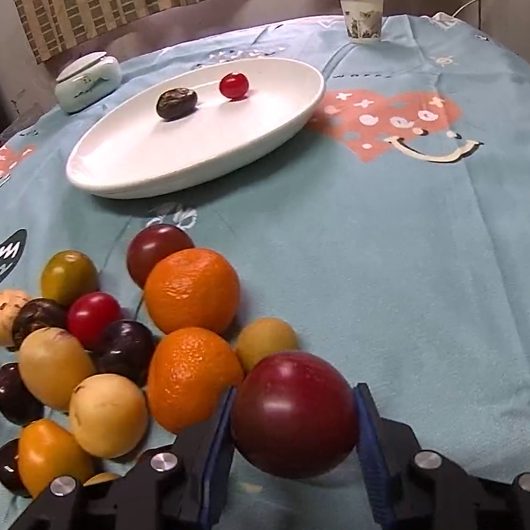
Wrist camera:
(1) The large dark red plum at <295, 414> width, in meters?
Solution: The large dark red plum at <295, 414>: about 0.036 m.
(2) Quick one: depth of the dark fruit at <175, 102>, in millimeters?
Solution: Around 314 mm.
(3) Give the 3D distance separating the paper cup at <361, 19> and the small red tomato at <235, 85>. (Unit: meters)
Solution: 0.281 m
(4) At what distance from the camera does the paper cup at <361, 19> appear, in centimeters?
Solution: The depth is 40.6 cm.
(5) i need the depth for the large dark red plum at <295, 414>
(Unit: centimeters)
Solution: Close to 9.0 cm.
